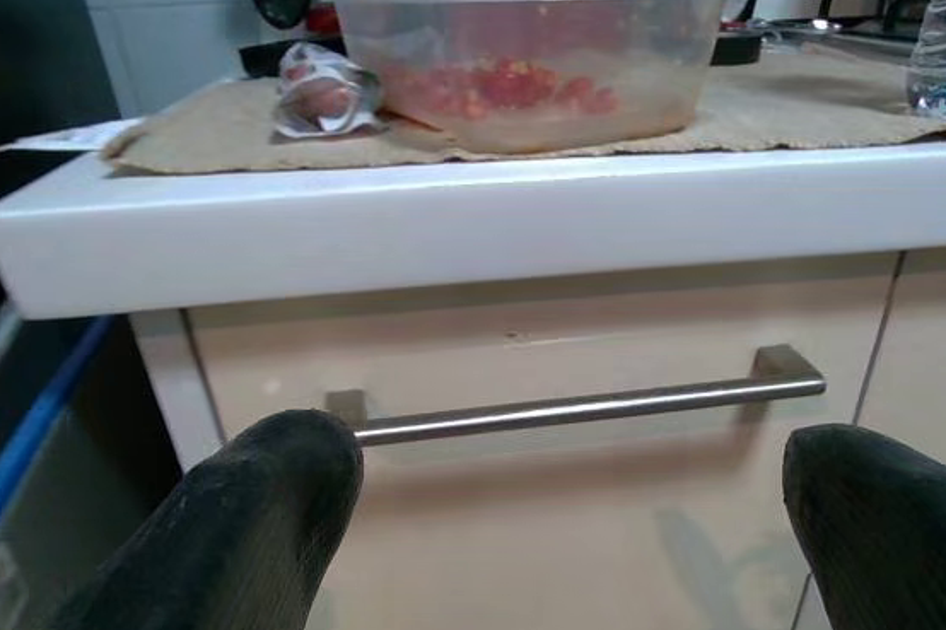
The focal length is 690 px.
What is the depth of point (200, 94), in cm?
34.6
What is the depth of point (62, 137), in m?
0.29
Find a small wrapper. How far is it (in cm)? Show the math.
Location: (330, 96)
Opposite edges: (280, 90), (379, 90)
Apparent size = 379 − 280 = 99 px
Physical size ≈ 3.9 cm
Depth = focal length × physical size ÷ apparent size = 690 × 3.9 ÷ 99 = 27.2 cm
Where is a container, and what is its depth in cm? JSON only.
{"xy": [516, 62], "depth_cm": 22.6}
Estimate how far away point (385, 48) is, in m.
0.27
